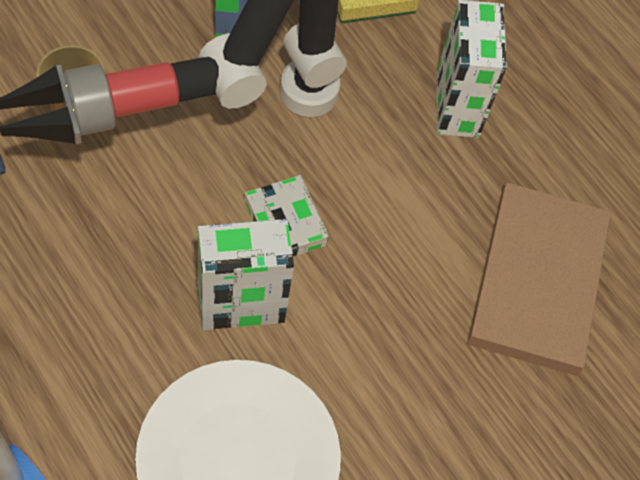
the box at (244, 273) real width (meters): 0.10
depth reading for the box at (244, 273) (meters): 1.27
